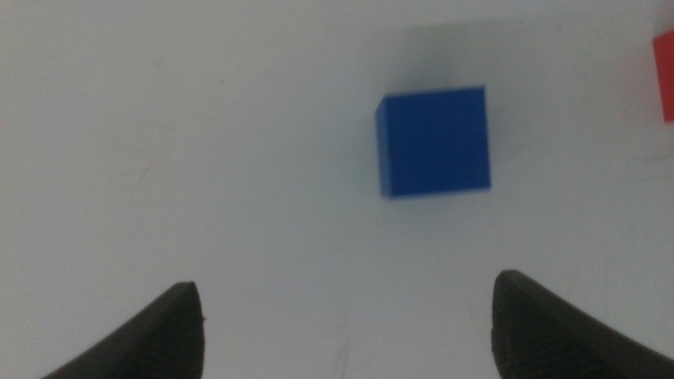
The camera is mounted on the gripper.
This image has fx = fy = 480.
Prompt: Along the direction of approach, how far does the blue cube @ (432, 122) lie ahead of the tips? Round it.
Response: 5 inches

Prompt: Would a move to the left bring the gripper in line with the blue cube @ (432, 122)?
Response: no

